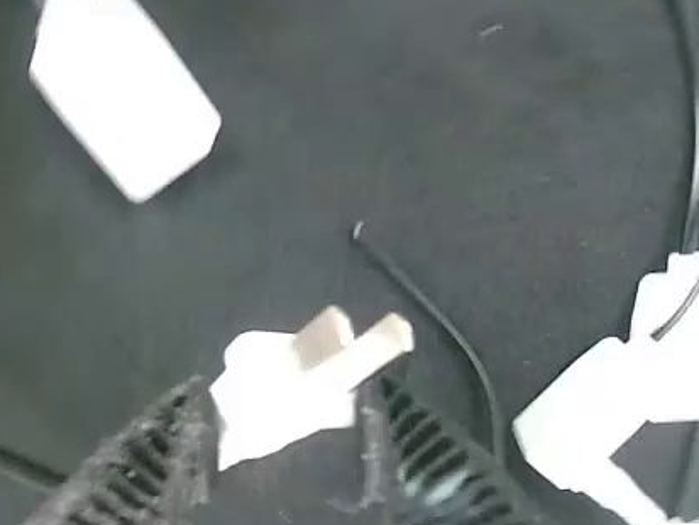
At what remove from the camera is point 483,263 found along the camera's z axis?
0.267m

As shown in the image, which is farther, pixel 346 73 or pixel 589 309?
pixel 589 309

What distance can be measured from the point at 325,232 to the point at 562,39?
9.8 centimetres

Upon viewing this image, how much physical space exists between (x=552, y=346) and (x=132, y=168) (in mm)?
158

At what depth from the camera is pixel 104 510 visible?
3.65 inches

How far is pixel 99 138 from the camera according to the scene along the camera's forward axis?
221 millimetres

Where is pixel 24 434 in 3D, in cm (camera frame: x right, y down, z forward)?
(-10.7, 5.6, 24.8)

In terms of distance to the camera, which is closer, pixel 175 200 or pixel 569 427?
pixel 175 200

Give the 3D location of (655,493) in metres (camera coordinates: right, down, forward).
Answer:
(0.120, 0.091, 0.304)

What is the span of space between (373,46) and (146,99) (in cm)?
7.2

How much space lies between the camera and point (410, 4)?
24.3cm

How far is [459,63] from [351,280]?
3.06 inches

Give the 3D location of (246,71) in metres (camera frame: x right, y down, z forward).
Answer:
(-0.032, -0.058, 0.237)

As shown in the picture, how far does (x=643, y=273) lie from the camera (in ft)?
0.920

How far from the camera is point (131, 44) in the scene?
221 millimetres

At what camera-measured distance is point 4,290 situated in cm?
23.6

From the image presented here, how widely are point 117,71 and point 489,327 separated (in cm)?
14.9

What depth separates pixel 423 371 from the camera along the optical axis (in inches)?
10.70

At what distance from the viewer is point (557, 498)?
0.294 m

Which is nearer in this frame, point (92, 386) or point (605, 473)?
point (92, 386)

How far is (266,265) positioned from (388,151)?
0.054 m
